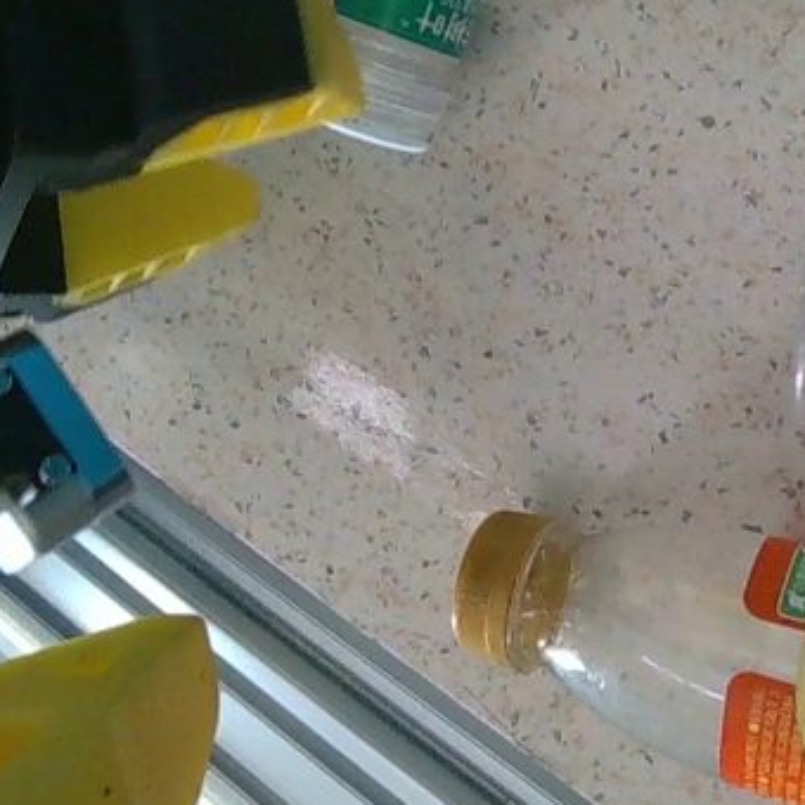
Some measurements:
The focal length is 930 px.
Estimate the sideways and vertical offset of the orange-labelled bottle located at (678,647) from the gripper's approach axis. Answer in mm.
40 millimeters right, then 86 millimeters down
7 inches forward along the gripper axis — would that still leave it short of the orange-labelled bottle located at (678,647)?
no
